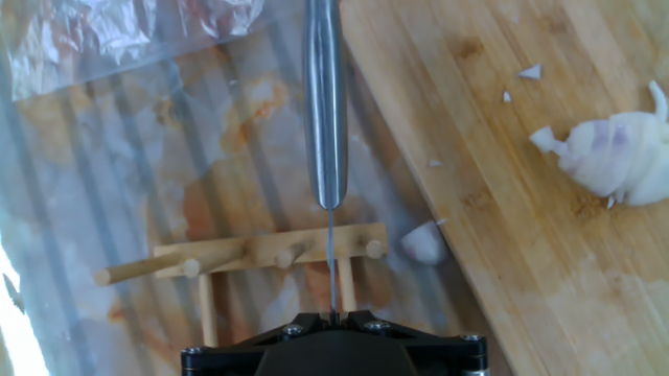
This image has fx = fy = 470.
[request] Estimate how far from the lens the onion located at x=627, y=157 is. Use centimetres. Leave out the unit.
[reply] 27.9
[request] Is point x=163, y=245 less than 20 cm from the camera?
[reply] no
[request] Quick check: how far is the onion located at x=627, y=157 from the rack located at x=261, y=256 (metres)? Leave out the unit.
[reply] 0.236
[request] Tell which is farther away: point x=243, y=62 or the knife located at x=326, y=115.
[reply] point x=243, y=62
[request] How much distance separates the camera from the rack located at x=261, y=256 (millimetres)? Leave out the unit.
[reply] 321
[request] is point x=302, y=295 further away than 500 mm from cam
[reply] no
